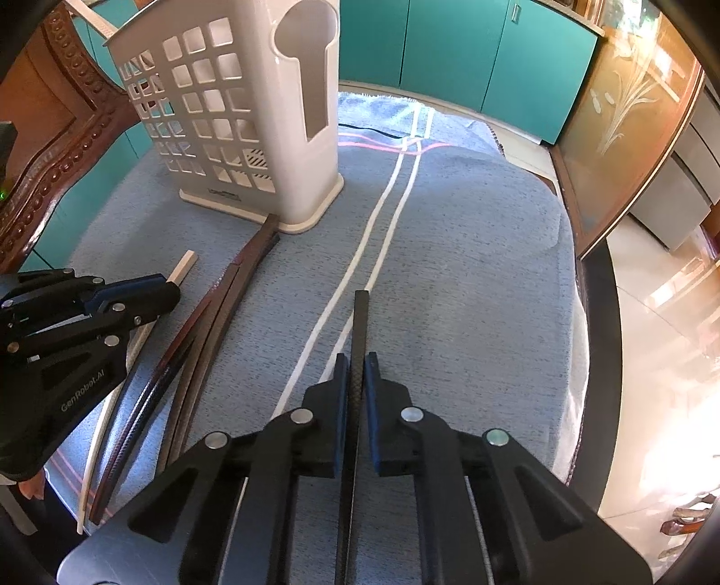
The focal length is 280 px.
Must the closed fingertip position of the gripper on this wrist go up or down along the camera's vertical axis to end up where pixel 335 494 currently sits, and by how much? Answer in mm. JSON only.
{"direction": "down", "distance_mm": 48}

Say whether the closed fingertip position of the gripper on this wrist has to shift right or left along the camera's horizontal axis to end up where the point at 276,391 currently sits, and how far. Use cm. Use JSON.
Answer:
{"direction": "left", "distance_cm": 3.7}

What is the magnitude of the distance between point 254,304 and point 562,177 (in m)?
1.300

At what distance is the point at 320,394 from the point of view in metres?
0.092

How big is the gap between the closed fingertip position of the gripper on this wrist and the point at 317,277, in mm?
52

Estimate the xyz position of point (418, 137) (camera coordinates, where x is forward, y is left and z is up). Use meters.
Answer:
(0.193, -0.050, 0.125)

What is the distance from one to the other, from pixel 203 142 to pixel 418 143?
15.4 cm

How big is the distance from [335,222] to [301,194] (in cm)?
2.9

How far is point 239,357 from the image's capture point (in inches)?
4.86

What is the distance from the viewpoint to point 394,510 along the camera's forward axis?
9.1 cm

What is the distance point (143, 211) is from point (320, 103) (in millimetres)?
166

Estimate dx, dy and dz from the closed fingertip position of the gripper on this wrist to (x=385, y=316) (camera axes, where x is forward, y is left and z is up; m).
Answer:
(0.004, -0.013, 0.026)

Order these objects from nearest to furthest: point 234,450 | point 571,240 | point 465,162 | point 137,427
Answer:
point 234,450, point 137,427, point 571,240, point 465,162

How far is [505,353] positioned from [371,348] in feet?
0.219

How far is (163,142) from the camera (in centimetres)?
12.5

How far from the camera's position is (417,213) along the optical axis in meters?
0.160

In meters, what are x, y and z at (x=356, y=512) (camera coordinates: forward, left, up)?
(0.091, 0.000, -0.093)

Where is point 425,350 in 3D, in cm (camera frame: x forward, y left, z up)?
(12.4, -3.3, -2.6)

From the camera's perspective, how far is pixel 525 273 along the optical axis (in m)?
0.137

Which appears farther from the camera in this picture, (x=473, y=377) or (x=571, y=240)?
(x=571, y=240)

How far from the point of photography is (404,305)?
5.32 inches

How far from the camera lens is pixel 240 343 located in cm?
12.7

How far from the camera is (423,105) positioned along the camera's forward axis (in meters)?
0.196

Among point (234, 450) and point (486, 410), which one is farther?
point (486, 410)

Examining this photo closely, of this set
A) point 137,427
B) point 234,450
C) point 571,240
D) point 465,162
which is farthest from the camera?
point 465,162

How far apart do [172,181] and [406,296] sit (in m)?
0.211

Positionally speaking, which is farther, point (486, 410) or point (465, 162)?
point (465, 162)
